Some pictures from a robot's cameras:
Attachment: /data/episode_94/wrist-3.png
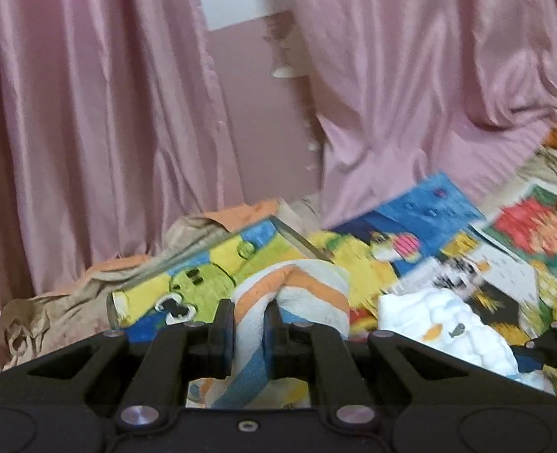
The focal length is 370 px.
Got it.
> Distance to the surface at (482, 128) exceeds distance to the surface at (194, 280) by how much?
13.1 centimetres
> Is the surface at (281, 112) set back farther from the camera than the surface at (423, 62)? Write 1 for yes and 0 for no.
1
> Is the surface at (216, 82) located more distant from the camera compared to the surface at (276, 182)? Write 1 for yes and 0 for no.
0
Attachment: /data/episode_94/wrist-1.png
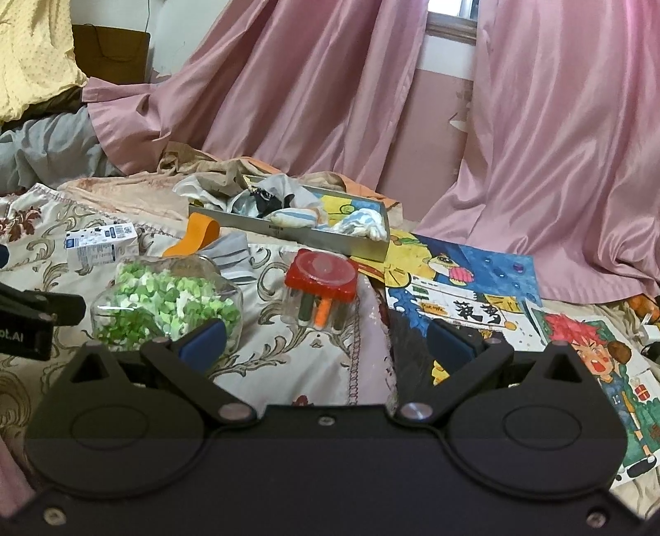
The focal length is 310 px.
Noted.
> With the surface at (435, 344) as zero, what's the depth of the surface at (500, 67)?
47.5 centimetres
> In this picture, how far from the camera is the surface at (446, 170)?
81.3 centimetres
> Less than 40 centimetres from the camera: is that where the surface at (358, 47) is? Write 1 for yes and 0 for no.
0
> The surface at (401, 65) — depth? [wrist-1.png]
71.5 centimetres
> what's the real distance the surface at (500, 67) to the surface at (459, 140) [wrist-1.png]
25.4 centimetres
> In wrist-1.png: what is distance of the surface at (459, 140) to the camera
78.1 centimetres
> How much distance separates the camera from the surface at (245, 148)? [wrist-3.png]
81.1 centimetres
